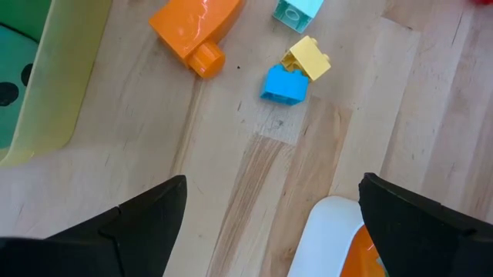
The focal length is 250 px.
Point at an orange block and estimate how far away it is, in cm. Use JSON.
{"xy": [192, 31], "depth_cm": 18.3}
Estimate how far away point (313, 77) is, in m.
0.195
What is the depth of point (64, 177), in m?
0.206
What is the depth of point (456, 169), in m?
0.244
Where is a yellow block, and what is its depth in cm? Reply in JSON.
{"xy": [310, 57], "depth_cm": 19.4}
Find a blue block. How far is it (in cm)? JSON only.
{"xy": [284, 85], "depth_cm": 19.2}
